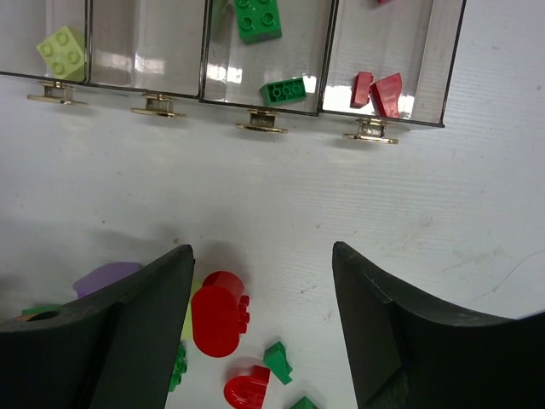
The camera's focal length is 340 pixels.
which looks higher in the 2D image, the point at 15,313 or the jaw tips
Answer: The jaw tips.
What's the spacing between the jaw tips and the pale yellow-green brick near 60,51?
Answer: 9.6 inches.
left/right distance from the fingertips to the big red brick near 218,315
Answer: Left by 1.5 inches.
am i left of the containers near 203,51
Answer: No.
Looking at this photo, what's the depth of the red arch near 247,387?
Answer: 12.4 inches.
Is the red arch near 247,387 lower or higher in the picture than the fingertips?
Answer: Lower.
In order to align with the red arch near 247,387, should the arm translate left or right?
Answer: Left.
